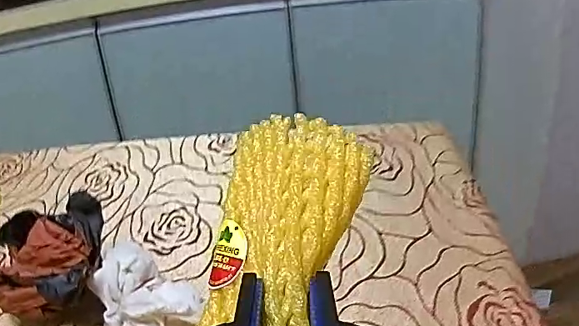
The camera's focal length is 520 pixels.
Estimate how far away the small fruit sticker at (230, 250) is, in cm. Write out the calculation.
True span ≈ 1.7 cm
Edge pixels: (221, 287), (237, 224)
Span in pixels = √((237 - 221)² + (287 - 224)²) = 65 px
Depth = focal length × true span / span in pixels = 520 × 1.7 / 65 = 13.6 cm
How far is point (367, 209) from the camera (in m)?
0.413
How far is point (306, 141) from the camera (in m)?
0.140
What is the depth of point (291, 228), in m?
0.129
